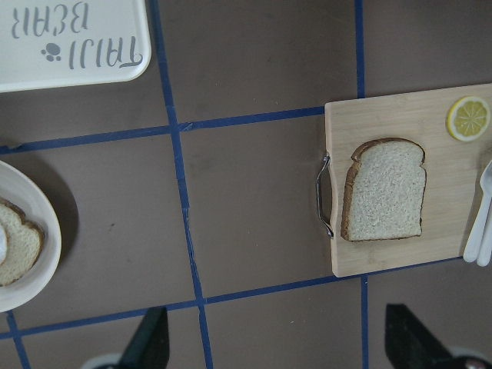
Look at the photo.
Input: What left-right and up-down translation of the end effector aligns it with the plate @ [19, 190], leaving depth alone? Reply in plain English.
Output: The offset is 0.278 m to the left and 0.028 m up.
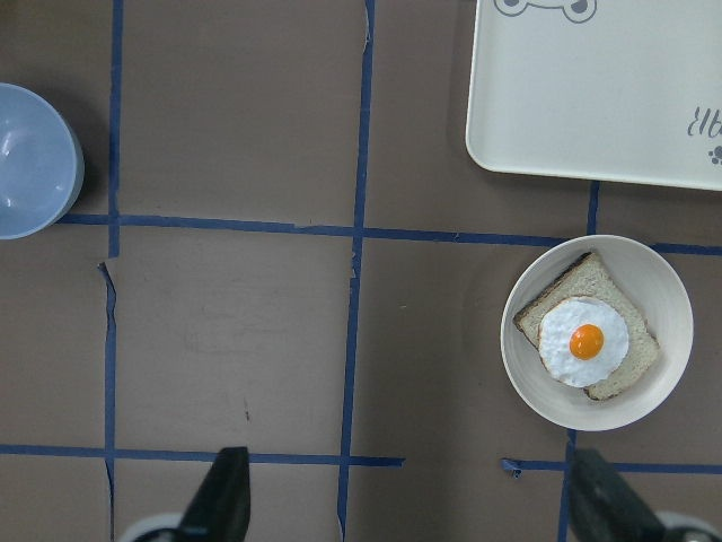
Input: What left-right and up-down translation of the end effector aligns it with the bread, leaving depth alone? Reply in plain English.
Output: The offset is 0.209 m to the right and 0.015 m up.
